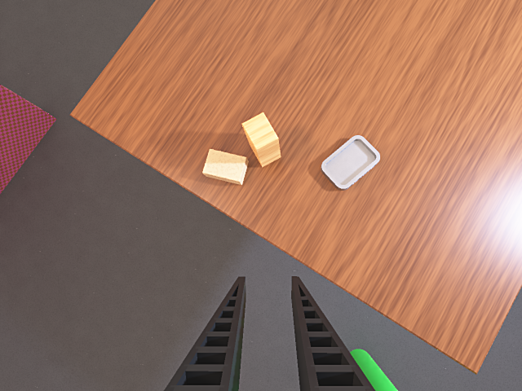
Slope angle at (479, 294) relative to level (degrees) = 0
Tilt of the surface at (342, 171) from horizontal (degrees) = 0
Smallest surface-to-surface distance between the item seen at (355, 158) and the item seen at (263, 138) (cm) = 6
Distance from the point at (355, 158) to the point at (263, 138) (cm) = 15
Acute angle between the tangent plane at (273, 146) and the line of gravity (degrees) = 0
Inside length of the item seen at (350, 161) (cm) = 7
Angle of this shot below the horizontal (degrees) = 77
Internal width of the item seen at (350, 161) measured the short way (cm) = 4
